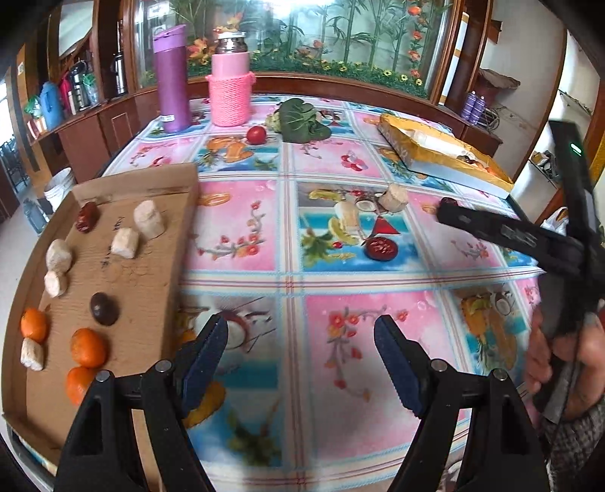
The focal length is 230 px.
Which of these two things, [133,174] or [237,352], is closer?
[237,352]

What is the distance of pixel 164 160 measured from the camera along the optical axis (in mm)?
291

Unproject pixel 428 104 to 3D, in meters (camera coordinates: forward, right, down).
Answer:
(1.042, 0.778, -0.916)

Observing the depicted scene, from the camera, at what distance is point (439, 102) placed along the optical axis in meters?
1.148

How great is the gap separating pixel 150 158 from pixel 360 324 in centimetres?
38.2

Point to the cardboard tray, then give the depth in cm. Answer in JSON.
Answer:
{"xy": [178, 242], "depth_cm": 15.8}

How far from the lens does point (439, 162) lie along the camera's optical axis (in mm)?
306

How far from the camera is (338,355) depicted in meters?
0.153

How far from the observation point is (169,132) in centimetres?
35.6

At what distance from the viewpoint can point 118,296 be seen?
15.2 cm

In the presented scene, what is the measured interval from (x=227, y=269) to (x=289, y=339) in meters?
0.079

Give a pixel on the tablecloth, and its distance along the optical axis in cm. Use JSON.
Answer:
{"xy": [242, 223], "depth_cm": 22.2}

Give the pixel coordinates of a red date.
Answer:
(87,217)

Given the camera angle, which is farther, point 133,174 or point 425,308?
point 133,174

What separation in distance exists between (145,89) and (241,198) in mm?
1327

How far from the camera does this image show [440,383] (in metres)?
0.061

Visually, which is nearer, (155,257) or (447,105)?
(155,257)

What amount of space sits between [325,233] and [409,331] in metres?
0.120

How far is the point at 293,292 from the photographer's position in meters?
0.182

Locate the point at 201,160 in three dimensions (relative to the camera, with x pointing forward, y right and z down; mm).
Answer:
(290, -142, -134)
